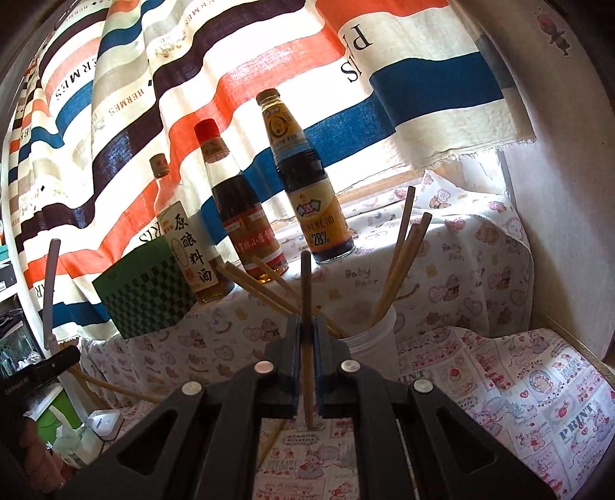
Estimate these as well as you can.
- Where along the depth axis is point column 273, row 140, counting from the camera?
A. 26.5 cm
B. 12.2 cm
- A
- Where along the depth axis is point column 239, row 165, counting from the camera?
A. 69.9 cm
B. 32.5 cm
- B
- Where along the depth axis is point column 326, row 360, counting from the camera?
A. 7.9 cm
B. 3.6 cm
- A
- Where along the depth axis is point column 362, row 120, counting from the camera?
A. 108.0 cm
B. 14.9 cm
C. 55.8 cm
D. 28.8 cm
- D
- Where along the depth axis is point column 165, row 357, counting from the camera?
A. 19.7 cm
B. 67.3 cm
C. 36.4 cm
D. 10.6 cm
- C
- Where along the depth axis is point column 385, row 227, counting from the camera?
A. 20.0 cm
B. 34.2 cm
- B
